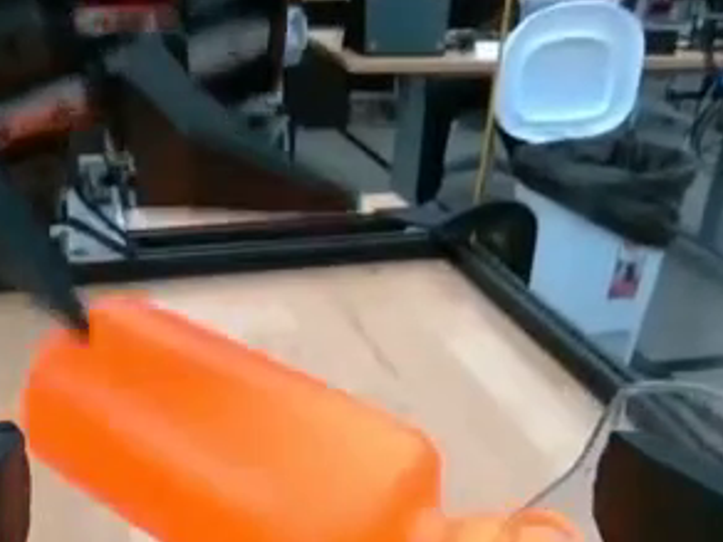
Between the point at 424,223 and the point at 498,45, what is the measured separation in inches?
59.76

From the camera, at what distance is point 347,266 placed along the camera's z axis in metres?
0.710

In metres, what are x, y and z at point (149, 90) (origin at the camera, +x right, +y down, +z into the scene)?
(-0.060, -0.051, 0.221)

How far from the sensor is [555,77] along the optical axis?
218.2cm

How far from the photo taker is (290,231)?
728 mm

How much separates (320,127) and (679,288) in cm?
173.8

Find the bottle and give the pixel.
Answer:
(266,481)

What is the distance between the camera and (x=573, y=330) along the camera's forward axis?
0.577m

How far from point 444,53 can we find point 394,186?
595 millimetres

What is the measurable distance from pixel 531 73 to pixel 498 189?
0.991 feet

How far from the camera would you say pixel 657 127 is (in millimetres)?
2497

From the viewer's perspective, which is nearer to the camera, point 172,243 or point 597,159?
point 172,243

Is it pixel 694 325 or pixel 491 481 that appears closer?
pixel 491 481

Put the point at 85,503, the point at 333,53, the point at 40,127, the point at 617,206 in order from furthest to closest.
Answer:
the point at 333,53, the point at 617,206, the point at 85,503, the point at 40,127

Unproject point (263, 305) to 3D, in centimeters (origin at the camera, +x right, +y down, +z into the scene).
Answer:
(-7.9, 2.8, 62.7)

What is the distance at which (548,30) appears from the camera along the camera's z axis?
2.127 meters

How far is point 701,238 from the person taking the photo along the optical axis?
307.5 cm

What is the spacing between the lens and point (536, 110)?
218.9cm
